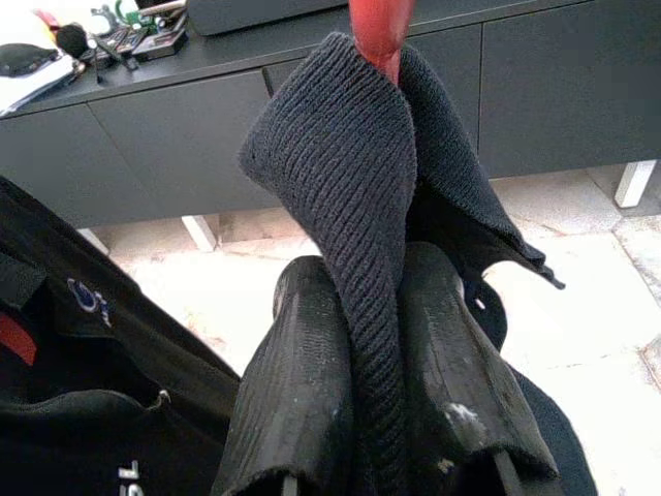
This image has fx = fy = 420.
Locate a black garment and estimate the distance from the camera (millimetres). It may not be in the frame, in which case answer "unknown". (351, 238), 68 millimeters
